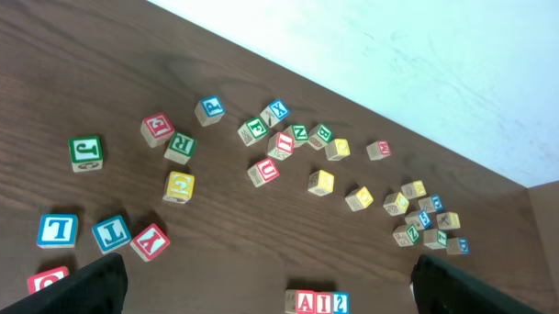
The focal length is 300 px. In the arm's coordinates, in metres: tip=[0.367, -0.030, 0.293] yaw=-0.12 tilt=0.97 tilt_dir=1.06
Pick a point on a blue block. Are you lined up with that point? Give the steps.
Blue block: at (111, 230)
Going straight down, the gripper lands at: (136, 286)
Offset right in the picture ≈ -0.039 m
Offset up in the picture ≈ 0.053 m
Picture right, in the arm's axes = (cos(yaw), sin(yaw)) = (cos(-0.12), sin(-0.12)) = (0.993, -0.120)
Picture up, in the arm's axes = (-sin(yaw), cos(yaw)) = (0.120, 0.993)
Move = offset right × picture right + offset up × picture up = -0.039 × (0.993, -0.120) + 0.053 × (0.120, 0.993) = (-0.032, 0.057) m
Target = tip + move = (0.367, -0.030) + (-0.032, 0.057) = (0.335, 0.027) m
Distance to move = √((-0.032)² + 0.057²) = 0.065 m
Lined up (within 0.02 m)? 0.065 ≥ 0.02, so no
